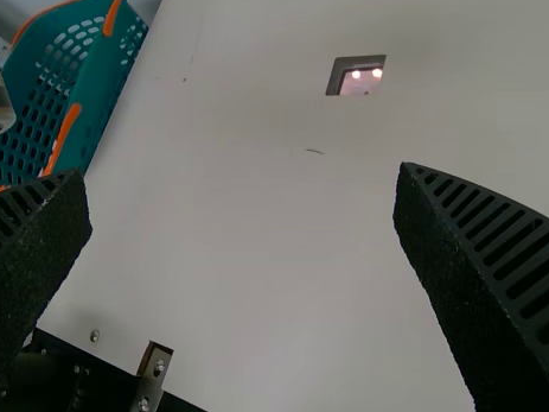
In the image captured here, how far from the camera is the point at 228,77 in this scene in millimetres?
615

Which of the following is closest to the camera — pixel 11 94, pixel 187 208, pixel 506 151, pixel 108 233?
pixel 506 151

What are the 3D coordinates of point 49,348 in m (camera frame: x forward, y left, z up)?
(0.600, 0.290, -0.183)

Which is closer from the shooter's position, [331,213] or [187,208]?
[331,213]

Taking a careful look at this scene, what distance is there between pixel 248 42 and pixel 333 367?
0.425 metres

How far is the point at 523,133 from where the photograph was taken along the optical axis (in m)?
0.404

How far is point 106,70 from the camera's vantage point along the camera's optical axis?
710 mm

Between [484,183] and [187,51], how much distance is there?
463 mm

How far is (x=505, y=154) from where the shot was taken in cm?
40.6

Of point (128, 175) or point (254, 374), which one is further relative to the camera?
point (128, 175)

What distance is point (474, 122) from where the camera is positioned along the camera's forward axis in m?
0.429

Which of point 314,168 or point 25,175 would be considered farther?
point 25,175

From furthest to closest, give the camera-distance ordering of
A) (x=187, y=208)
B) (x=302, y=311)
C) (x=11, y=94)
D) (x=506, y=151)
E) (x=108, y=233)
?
(x=11, y=94) > (x=108, y=233) > (x=187, y=208) > (x=302, y=311) > (x=506, y=151)

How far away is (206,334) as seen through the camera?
49.4cm

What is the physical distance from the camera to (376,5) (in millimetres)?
535

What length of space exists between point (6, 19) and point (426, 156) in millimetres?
1331

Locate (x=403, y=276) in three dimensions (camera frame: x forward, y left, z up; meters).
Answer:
(0.415, -0.114, -0.061)

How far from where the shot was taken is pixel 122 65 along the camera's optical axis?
736mm

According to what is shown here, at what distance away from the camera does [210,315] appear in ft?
1.639

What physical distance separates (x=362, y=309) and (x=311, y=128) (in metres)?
0.206

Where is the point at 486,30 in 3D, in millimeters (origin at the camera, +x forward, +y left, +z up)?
(454, -211, 174)

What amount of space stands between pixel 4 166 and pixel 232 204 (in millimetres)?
524
